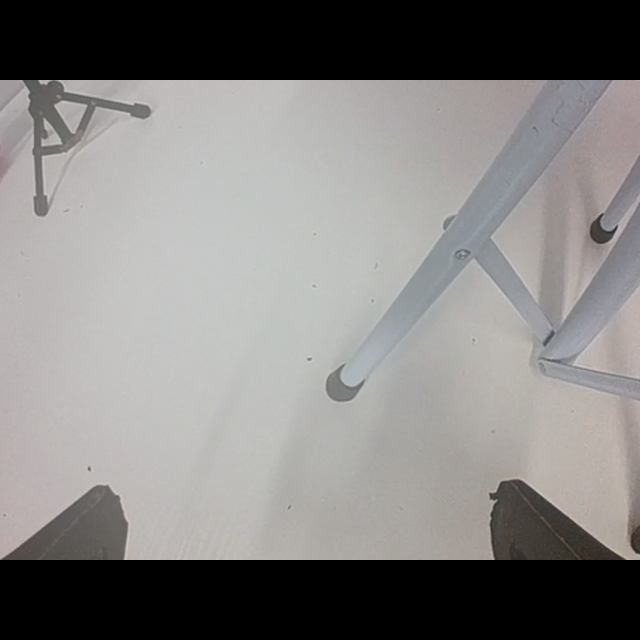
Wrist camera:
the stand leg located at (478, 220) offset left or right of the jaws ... Right 2.1 in
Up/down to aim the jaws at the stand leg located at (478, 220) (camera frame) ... Up
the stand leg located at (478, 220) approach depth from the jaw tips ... 2.6 in
